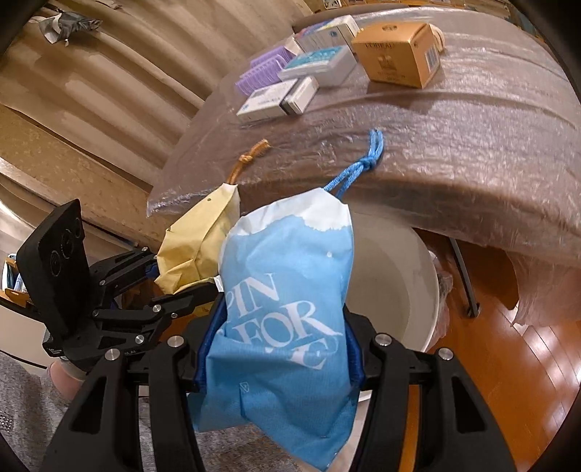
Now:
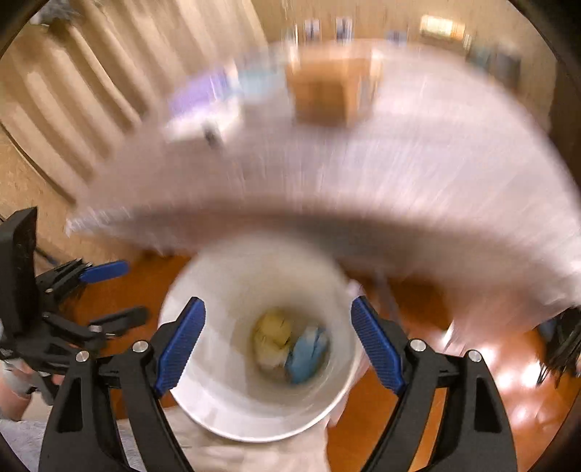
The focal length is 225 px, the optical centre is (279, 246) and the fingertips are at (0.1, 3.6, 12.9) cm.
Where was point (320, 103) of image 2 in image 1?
[390, 64]
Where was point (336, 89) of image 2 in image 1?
[405, 49]
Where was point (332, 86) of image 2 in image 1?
[401, 47]
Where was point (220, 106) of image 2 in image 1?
[287, 74]
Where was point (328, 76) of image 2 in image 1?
[393, 39]
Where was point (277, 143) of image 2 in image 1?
[354, 107]
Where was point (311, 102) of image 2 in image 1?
[381, 64]
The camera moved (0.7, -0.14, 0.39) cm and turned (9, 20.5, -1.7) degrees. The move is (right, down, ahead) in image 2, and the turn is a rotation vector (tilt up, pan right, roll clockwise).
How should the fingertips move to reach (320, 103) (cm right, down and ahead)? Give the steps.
Match in image 1: (390, 64)
Lens distortion: too large to triangulate
Depth: about 17.1 cm
Right of the camera: about 3.7 cm
Down from the camera: about -12.9 cm
Offset = (right, down, depth) - fingertips = (3.7, -12.9, 17.1) - (0.1, 3.6, 12.9) = (3.6, -16.5, 4.2) cm
Would the fingertips close on that exact spot? no
